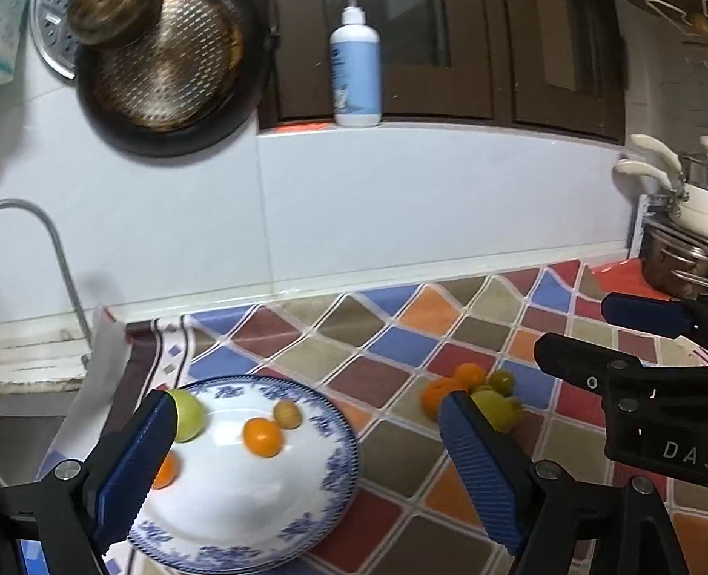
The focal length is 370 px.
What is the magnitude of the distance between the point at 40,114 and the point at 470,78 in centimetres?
60.5

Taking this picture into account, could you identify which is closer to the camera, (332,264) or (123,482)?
(123,482)

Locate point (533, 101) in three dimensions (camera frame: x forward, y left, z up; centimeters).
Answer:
(53.7, -32.1, 31.8)

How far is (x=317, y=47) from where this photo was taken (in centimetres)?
42.5

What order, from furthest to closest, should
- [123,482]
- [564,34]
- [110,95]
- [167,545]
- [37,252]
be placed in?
[564,34] > [37,252] > [110,95] > [167,545] > [123,482]

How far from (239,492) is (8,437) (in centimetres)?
32.9

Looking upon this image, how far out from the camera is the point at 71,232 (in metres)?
0.366

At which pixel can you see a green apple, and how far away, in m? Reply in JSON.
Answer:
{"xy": [189, 414], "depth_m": 0.288}

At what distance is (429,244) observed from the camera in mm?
514

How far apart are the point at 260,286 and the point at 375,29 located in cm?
40.4

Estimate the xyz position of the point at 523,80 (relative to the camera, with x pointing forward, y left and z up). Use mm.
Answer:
(516, -299, 348)

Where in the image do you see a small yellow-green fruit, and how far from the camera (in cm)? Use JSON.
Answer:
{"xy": [288, 414], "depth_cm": 31.4}

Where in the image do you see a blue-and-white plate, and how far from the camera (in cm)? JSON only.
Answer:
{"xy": [312, 512], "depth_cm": 23.2}

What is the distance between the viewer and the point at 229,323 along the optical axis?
0.442m

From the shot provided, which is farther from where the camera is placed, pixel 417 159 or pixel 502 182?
pixel 502 182

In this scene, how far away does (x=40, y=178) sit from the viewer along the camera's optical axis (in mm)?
325

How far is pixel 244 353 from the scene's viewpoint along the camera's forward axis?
0.431m

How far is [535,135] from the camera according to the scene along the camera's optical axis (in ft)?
1.645

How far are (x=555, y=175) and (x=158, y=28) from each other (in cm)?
58.6

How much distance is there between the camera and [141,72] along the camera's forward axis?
0.287 metres

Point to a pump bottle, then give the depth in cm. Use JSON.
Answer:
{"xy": [356, 65], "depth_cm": 39.3}
